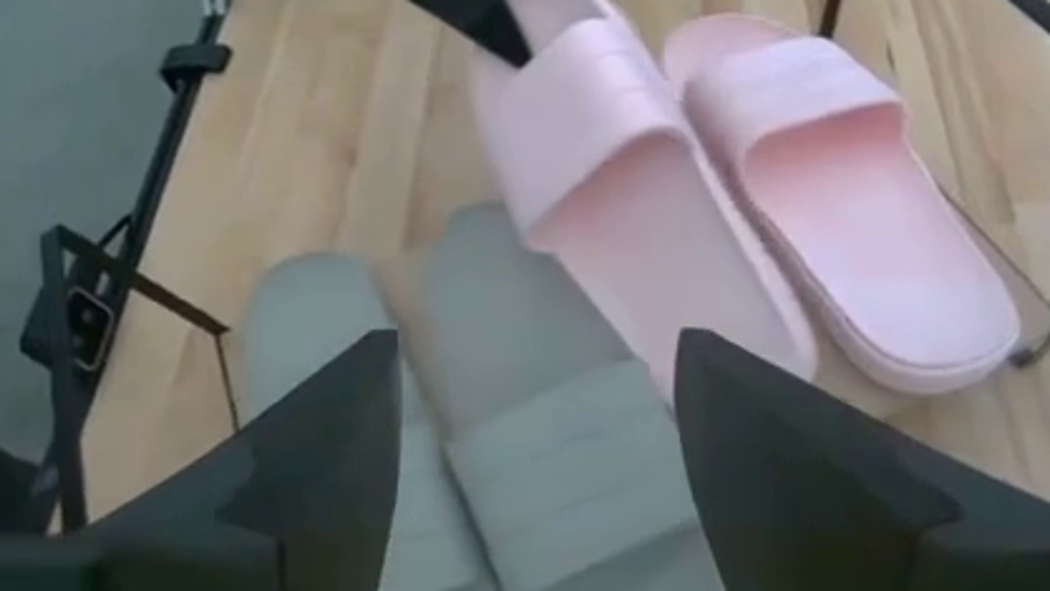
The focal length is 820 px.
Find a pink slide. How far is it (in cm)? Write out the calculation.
Pixel: (794, 111)
Opposite edges: (773, 239), (913, 150)
Apparent size = √((913 - 773)² + (239 - 150)²) = 166 px
True size ≈ 9.0 cm
Distance from the camera = focal length × true size / apparent size = 820 × 9.0 / 166 = 44.5 cm
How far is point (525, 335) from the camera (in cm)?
41.7
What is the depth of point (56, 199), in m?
1.883
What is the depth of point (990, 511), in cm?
6.1
